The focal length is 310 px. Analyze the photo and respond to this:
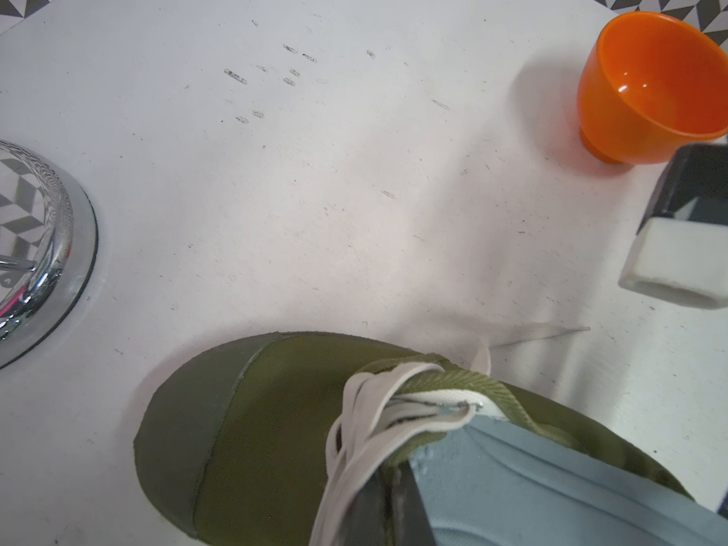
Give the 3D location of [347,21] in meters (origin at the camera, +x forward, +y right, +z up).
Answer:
(0.300, -0.015, 0.223)

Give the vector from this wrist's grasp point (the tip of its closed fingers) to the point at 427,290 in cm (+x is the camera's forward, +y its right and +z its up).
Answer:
(12.0, 4.4, 4.2)

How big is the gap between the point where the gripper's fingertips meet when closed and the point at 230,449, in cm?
8.4

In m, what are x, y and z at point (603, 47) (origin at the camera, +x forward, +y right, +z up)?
(0.237, 0.181, 0.160)

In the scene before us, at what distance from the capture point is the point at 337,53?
284mm

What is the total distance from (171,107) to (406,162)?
0.634 feet

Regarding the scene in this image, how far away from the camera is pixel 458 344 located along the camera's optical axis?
202mm

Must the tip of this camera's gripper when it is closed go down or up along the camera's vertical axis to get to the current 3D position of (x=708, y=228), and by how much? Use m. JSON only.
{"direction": "up", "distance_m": 0.069}

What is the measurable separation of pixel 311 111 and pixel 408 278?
15.6 cm

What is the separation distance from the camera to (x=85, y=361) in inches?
7.15

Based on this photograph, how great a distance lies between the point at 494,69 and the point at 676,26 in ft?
0.439

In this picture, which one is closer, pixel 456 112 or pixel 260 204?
pixel 260 204

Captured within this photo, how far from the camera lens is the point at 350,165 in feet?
0.799

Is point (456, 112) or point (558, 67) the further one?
point (558, 67)

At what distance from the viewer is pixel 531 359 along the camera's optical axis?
20.2cm

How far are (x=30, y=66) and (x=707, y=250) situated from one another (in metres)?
0.439

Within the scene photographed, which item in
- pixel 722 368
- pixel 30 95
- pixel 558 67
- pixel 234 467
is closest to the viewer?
pixel 234 467

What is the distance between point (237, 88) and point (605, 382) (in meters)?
0.347

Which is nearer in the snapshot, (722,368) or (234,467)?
(234,467)

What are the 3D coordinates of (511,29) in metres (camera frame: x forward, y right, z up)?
(0.315, 0.147, 0.228)

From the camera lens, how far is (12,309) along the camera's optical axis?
0.171m

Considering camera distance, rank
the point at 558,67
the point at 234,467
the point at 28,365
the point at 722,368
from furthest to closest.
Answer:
1. the point at 558,67
2. the point at 722,368
3. the point at 28,365
4. the point at 234,467

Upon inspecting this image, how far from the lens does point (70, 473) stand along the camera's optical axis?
162 millimetres

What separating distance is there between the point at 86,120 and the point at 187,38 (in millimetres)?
107

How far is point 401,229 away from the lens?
22.8 centimetres

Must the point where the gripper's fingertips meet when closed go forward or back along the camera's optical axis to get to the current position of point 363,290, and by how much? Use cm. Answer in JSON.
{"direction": "forward", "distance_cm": 11.6}

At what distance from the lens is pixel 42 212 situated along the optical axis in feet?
0.625
